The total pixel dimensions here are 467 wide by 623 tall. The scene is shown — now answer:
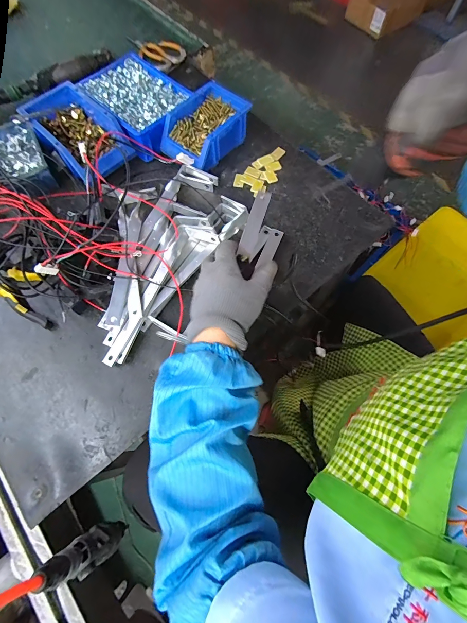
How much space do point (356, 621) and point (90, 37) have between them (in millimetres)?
1138

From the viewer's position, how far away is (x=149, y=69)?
1.938 ft

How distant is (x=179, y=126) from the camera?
0.543 m

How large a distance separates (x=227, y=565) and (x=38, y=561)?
11.18 inches

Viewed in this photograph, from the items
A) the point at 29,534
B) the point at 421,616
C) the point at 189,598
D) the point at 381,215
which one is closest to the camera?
the point at 421,616

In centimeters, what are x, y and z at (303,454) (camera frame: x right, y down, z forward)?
(10.7, 21.7, 44.3)

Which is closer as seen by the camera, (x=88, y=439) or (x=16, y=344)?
(x=88, y=439)

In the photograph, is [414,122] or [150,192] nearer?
[414,122]

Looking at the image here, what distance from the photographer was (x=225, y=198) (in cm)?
51.6

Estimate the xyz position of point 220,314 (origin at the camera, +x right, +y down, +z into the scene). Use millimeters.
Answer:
(-12, 3, 286)

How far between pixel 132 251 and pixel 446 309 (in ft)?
4.632

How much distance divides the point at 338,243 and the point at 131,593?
3.753 feet

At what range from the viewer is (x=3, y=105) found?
0.595m

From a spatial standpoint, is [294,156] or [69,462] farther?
[294,156]

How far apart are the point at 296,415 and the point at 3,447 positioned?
451mm

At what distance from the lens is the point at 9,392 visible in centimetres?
41.3

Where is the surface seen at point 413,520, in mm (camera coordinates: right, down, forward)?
(108, 126, 175)

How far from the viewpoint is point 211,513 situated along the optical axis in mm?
238

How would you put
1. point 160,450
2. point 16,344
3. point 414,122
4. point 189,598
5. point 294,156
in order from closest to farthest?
point 414,122
point 189,598
point 160,450
point 16,344
point 294,156

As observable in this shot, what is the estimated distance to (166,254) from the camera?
48.2 centimetres

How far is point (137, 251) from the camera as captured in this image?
0.475 m

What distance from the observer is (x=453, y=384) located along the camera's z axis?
22.8cm

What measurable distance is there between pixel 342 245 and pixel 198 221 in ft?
0.818
